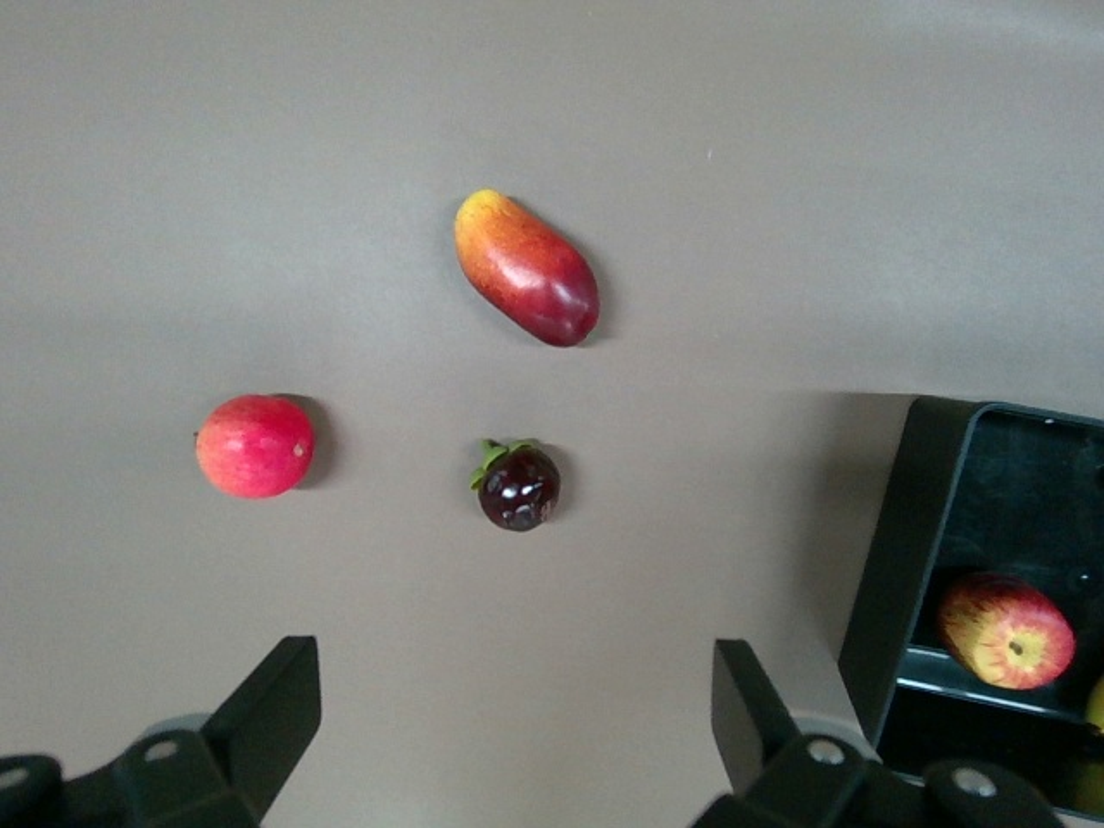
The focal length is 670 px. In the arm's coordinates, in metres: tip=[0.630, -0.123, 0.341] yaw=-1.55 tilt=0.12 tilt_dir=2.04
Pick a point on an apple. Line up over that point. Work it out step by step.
Apple: pixel (1003, 628)
Spot straight below the gripper: (593, 439)
Error right in the image ≈ 0.267 m
Error up in the image ≈ -0.114 m
Image right, in the arm's axes = (cos(yaw), sin(yaw)) = (cos(-1.55), sin(-1.55)) = (0.021, -1.000)
Image up, in the arm's axes = (-sin(yaw), cos(yaw)) = (1.000, 0.021)
Move = error right × image right + error up × image up = 0.267 × (0.021, -1.000) + (-0.114) × (1.000, 0.021) = (-0.108, -0.269) m
New position = tip + move = (0.630, -0.123) + (-0.108, -0.269) = (0.522, -0.392) m
Distance to move = √((-0.108)² + (-0.269)²) = 0.290 m
Lined up before the move (within 0.02 m)? 0.290 ≥ 0.02, so no
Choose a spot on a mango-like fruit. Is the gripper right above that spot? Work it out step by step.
Mango-like fruit: pixel (520, 263)
Spot straight below the gripper: (593, 439)
Error right in the image ≈ -0.042 m
Error up in the image ≈ 0.126 m
Image right, in the arm's axes = (cos(yaw), sin(yaw)) = (cos(-1.55), sin(-1.55)) = (0.021, -1.000)
Image up, in the arm's axes = (-sin(yaw), cos(yaw)) = (1.000, 0.021)
Move = error right × image right + error up × image up = -0.042 × (0.021, -1.000) + 0.126 × (1.000, 0.021) = (0.125, 0.045) m
New position = tip + move = (0.630, -0.123) + (0.125, 0.045) = (0.755, -0.078) m
Distance to move = √(0.125² + 0.045²) = 0.133 m
Lined up (within 0.02 m)? 0.133 ≥ 0.02, so no
